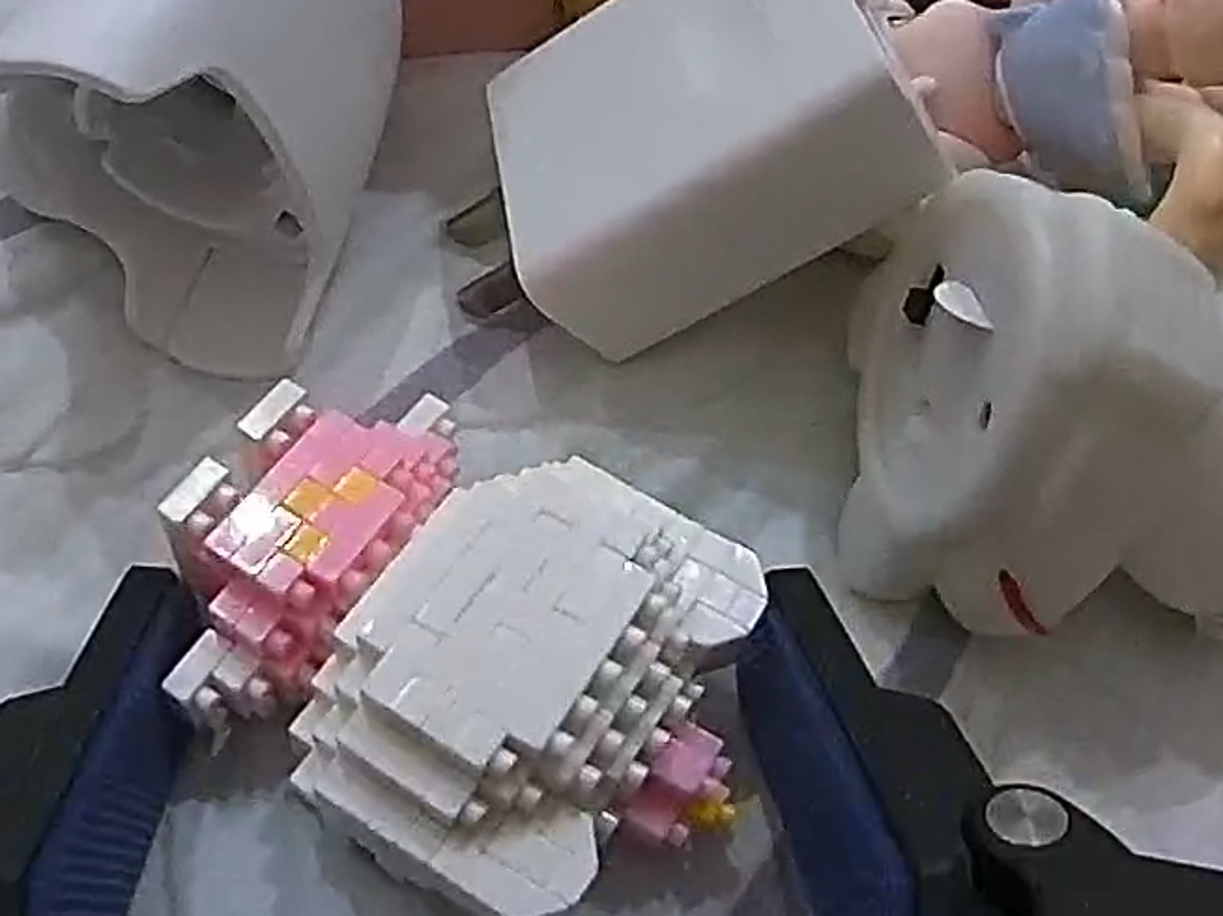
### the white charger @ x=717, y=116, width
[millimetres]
51 mm

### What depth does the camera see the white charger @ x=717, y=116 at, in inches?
4.9 in

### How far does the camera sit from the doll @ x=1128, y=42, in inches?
4.5 in

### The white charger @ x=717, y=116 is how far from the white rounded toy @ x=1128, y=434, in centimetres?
5.6 cm

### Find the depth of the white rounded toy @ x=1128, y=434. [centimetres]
9.5 cm

